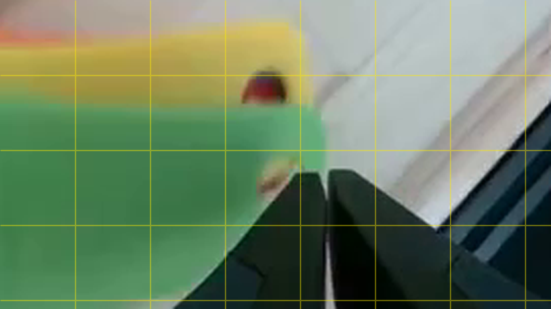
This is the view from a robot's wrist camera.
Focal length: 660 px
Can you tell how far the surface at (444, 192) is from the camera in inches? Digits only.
8.4
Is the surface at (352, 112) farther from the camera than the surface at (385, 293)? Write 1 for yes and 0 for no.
1
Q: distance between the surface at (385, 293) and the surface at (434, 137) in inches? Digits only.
5.4
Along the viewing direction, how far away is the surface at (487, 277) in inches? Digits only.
2.8
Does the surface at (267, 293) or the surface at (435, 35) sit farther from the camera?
surface at (435, 35)
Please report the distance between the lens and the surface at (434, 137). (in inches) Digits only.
8.1
